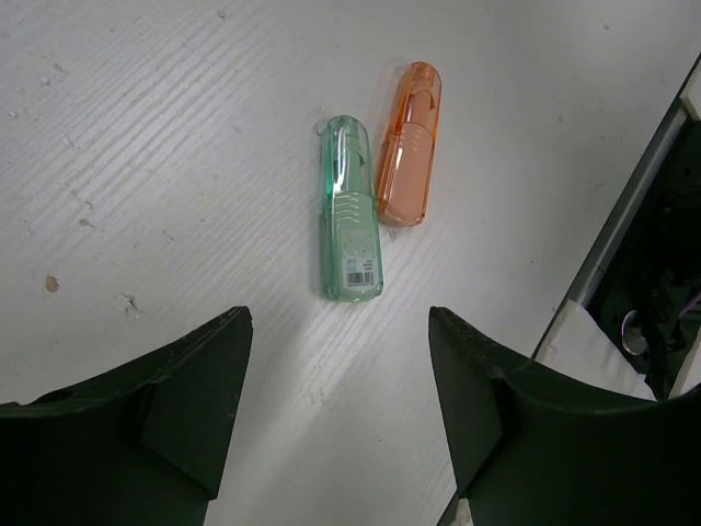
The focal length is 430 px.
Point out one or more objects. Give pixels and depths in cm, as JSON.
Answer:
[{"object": "orange case", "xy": [408, 144], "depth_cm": 20.7}, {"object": "green case", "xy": [351, 209], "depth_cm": 19.2}]

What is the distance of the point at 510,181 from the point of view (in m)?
0.251

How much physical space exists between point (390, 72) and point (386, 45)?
14 millimetres

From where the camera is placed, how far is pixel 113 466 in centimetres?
6.5

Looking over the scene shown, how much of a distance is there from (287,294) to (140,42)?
4.62 inches

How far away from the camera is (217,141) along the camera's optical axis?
180mm

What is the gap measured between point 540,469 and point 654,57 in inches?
14.91

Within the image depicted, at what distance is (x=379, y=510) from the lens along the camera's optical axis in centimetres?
20.5

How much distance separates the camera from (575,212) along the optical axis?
0.903 feet

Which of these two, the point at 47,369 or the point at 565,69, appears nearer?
the point at 47,369

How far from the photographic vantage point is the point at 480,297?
0.238 metres

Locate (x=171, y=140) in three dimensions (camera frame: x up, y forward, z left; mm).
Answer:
(52, 172, 74)

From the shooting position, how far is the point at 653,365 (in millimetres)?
297

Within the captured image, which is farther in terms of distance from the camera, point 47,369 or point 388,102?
point 388,102

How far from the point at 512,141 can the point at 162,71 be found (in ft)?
0.622

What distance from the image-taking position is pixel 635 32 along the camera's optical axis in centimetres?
31.2

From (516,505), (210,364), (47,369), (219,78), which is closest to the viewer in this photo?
(516,505)

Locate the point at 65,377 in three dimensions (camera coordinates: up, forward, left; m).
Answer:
(-0.039, 0.153, 0.104)
